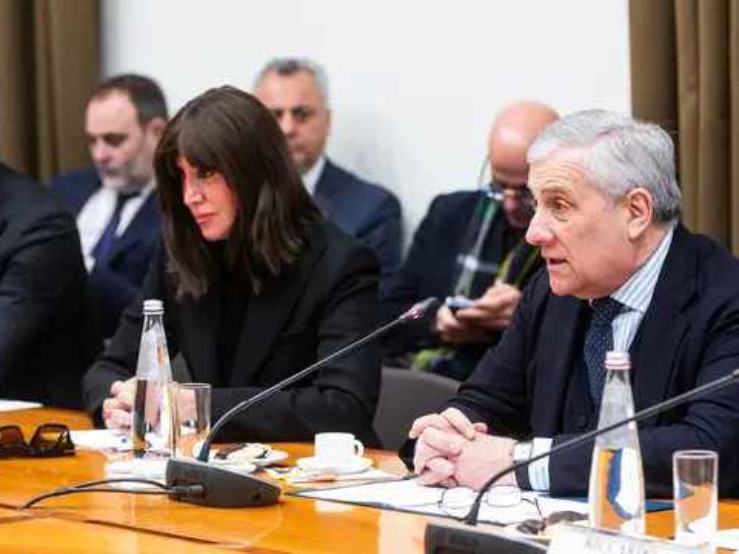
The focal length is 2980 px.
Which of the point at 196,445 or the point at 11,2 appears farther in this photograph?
the point at 11,2

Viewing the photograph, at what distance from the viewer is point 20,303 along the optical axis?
24.8 ft

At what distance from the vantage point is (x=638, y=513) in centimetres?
376

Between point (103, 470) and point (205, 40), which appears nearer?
point (103, 470)

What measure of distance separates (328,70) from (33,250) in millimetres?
2750

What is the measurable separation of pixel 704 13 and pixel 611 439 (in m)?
4.10

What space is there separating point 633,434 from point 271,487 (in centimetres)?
99

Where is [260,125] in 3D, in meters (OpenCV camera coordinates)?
(-0.24, -0.34, 6.65)

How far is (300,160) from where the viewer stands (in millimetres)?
9897

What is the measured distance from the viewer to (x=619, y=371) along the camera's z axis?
374 cm

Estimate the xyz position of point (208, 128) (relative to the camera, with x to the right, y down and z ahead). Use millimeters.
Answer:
(-355, -328, 6577)

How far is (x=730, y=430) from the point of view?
15.9ft

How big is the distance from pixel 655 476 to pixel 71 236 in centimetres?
347

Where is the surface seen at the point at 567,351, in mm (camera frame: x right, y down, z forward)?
(363, 137, 5469)

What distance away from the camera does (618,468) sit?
3.73 metres

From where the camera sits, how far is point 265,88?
395 inches

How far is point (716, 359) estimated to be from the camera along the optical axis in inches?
198

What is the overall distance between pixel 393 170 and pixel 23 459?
4637 mm

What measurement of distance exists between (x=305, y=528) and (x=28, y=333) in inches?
135

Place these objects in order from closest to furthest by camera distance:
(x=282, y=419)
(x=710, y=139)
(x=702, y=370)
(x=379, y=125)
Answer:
(x=702, y=370), (x=282, y=419), (x=710, y=139), (x=379, y=125)

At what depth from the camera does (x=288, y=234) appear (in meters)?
6.76

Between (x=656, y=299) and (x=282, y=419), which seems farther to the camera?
(x=282, y=419)

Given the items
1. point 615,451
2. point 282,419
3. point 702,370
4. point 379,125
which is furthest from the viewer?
point 379,125
